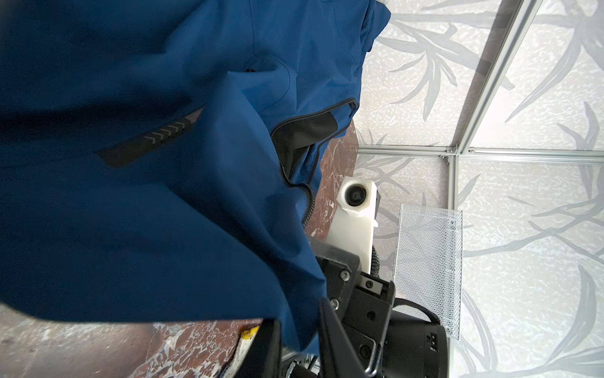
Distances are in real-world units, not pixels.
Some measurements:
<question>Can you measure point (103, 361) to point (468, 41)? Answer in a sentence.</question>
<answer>Taking depth into account, point (103, 361) and point (468, 41) are 81.4 cm apart.</answer>
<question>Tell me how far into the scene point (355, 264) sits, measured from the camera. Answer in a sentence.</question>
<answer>The estimated depth of point (355, 264) from the camera is 16.7 cm.</answer>
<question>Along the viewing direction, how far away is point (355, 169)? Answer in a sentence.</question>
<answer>In this image, the depth of point (355, 169) is roughly 98.7 cm.</answer>
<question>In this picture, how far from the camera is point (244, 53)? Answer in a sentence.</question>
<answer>From where the picture was taken, point (244, 53) is about 23.4 cm away.</answer>
